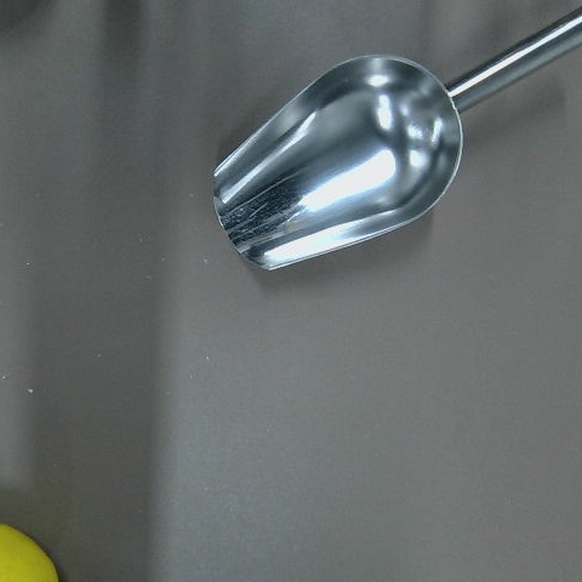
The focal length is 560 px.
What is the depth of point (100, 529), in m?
0.374
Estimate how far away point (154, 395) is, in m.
0.368
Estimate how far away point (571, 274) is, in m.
0.358
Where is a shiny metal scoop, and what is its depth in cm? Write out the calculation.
Position in the image: (360, 154)
Edge pixels: (371, 56), (456, 166)
Apparent span = sqrt((456 - 371)^2 + (166 - 56)^2) = 139 px
Actual span: about 7.9 cm
Depth = focal length * actual span / apparent span = 560 * 7.9 / 139 = 31.8 cm
